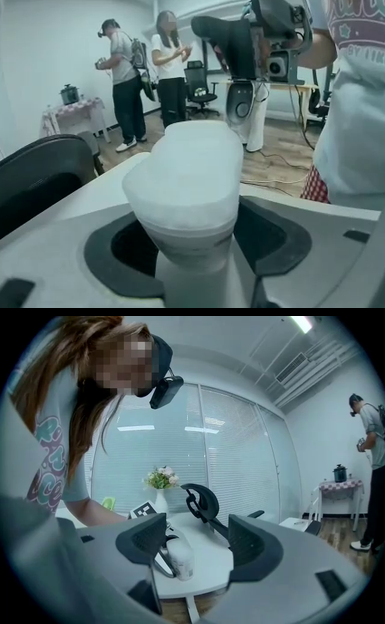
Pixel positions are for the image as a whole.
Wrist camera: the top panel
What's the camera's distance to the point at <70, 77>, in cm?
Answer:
approximately 153.6cm
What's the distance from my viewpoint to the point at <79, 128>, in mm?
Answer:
approximately 2038mm
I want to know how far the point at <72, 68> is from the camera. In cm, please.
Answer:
approximately 149.9cm
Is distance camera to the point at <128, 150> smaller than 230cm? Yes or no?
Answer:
yes
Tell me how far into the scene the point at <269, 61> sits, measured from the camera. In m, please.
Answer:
approximately 0.155m
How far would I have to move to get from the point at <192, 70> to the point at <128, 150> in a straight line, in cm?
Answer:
approximately 197.6cm
